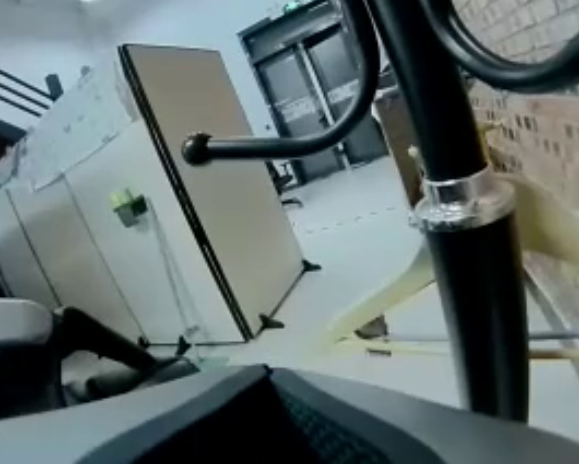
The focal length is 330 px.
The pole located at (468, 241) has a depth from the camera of 14 cm.
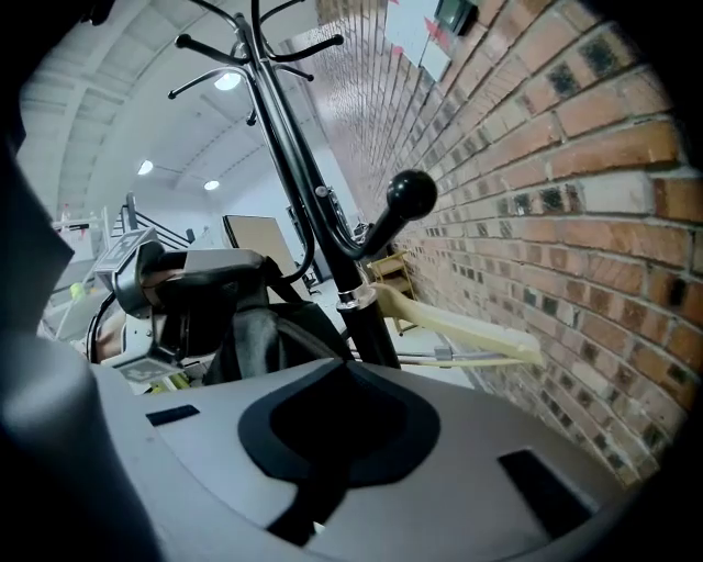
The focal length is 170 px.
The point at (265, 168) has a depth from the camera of 449 cm.
